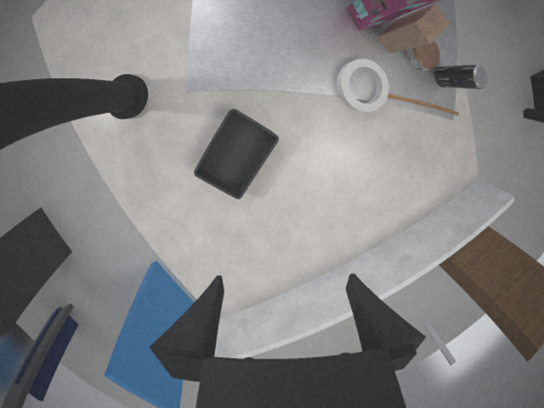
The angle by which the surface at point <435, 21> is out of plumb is 90°.
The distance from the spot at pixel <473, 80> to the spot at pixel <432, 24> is 15.1 cm.
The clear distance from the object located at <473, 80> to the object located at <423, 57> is 1.8 cm.
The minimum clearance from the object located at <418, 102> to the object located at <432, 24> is 9.3 cm.
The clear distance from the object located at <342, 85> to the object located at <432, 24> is 5.5 cm.
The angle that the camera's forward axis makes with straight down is 24°.
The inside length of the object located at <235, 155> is 13.1 cm.
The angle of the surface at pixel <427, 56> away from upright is 90°.
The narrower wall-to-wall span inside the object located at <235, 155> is 9.2 cm.
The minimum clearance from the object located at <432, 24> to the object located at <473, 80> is 10.5 cm.
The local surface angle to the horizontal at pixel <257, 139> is 0°.
